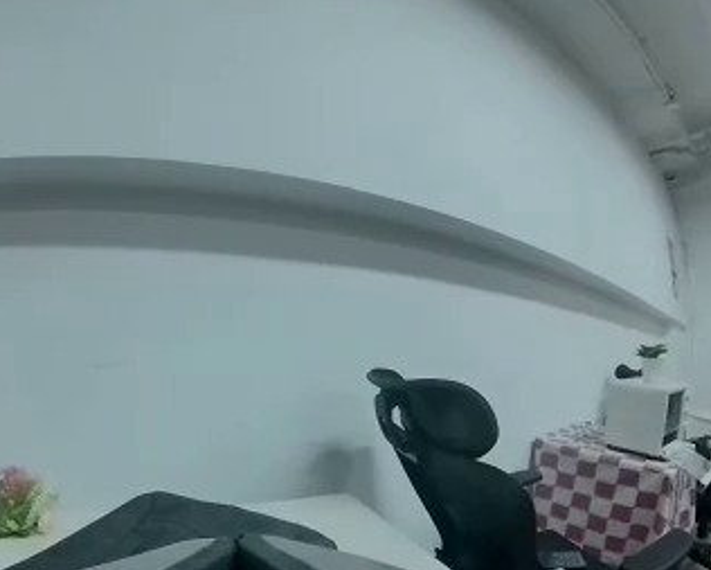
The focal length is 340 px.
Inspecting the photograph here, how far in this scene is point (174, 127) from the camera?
0.667 meters

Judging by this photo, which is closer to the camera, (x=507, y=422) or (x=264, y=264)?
(x=264, y=264)

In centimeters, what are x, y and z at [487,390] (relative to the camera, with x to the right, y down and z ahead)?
(51.9, 38.0, 129.9)

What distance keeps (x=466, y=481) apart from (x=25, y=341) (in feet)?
3.144

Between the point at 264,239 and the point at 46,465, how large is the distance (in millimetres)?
797

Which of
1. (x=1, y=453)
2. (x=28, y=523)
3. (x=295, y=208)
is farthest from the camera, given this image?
(x=295, y=208)

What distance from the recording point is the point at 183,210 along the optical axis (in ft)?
2.612

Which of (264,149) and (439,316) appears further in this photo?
(439,316)

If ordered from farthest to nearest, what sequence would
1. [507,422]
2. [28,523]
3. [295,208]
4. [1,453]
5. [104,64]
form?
[507,422] → [295,208] → [104,64] → [1,453] → [28,523]

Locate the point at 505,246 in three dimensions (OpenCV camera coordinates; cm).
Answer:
(55.9, -15.2, 133.2)

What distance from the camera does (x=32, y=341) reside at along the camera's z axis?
0.530m

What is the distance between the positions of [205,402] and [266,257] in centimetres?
41.0

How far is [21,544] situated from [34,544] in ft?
0.078

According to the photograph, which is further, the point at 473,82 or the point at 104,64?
the point at 473,82

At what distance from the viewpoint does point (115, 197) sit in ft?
2.315

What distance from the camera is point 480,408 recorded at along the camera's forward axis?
0.564 metres

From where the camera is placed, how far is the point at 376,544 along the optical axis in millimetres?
480

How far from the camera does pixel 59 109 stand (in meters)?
0.536

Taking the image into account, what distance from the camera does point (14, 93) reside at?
48.5cm

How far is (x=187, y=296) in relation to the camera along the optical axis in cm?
75.9

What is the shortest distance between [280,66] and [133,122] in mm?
420

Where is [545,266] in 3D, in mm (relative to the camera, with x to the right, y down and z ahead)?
(863, -105, 1584)

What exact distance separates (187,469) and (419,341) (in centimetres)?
80.7
